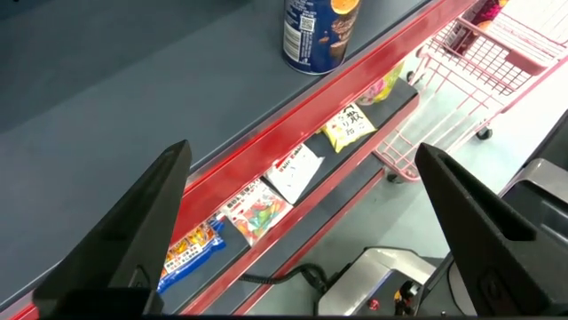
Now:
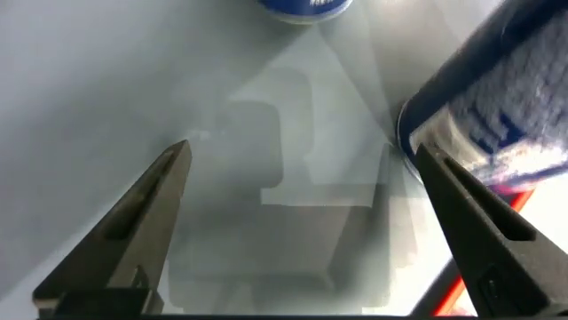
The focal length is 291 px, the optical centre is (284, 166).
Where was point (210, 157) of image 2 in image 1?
[211, 34]
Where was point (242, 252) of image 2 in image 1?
[220, 66]
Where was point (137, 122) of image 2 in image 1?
[179, 20]
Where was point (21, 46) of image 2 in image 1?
out of view
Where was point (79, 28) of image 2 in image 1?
out of view
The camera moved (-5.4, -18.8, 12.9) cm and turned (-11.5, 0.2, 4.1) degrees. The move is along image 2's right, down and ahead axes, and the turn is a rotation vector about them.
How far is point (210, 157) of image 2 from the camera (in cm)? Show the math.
In image 1: (211, 34)
Lens distortion: small
Corrected for the turn = (211, 34) rotated by (11.5, -0.2, -4.1) degrees = (188, -38)
Disparity in y = -38 - 157 = -195 px
Pixels from centre = -38 - 166 = -204 px
Depth = (focal length * move down - pixels from centre * move ahead) / disparity = (291 * (-18.8) - (-204) * 12.9) / (-195) = (-5470.8 - (-2631.6)) / (-195) = -2839.2 / (-195) = 14.6 cm
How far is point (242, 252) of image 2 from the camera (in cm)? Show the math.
In image 1: (220, 66)
Lens distortion: small
Corrected for the turn = (220, 66) rotated by (11.5, -0.2, -4.1) degrees = (203, 0)
Disparity in y = 0 - 252 = -252 px
Pixels from centre = 0 - 166 = -166 px
Depth = (focal length * move down - pixels from centre * move ahead) / disparity = (291 * (-18.8) - (-166) * 12.9) / (-252) = (-5470.8 - (-2141.4)) / (-252) = -3329.4 / (-252) = 13.2 cm
